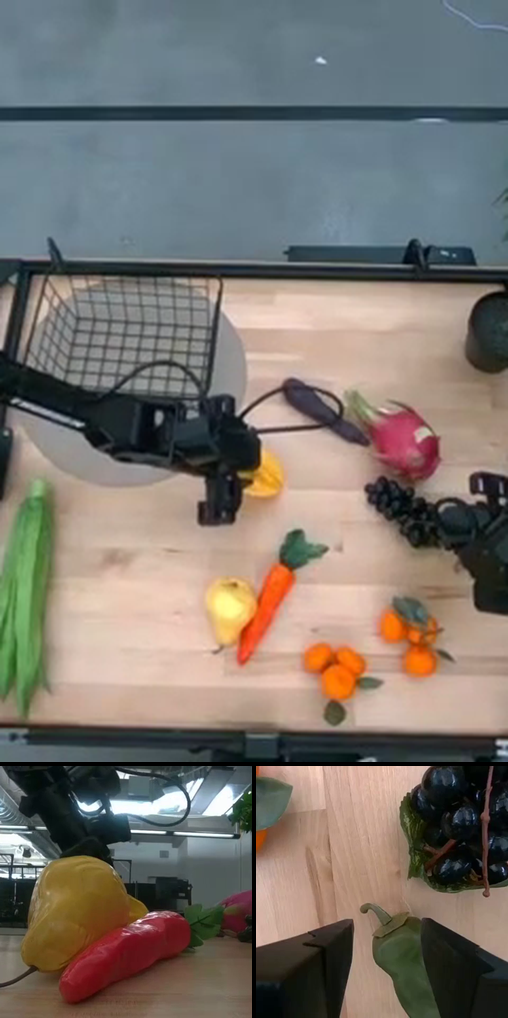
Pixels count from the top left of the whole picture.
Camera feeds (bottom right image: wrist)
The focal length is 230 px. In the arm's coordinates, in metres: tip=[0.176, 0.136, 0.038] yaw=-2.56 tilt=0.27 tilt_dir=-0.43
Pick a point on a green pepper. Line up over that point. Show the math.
Green pepper: at (406, 965)
Going straight down, the gripper lands at: (389, 913)
Error right in the picture ≈ 0.011 m
Error up in the picture ≈ -0.027 m
Picture right, in the arm's axes = (cos(yaw), sin(yaw)) = (cos(-2.56), sin(-2.56)) = (-0.836, -0.549)
Picture up, in the arm's axes = (-sin(yaw), cos(yaw)) = (0.549, -0.836)
Move = error right · picture right + error up · picture up = 0.011 · (-0.836, -0.549) + (-0.027) · (0.549, -0.836) = (-0.024, 0.017) m
Goal = tip + move = (0.176, 0.136) + (-0.024, 0.017) = (0.152, 0.153) m
Length of the move = √((-0.024)² + 0.017²) = 0.029 m
Lined up before the move (within 0.02 m)? 0.029 ≥ 0.02, so no
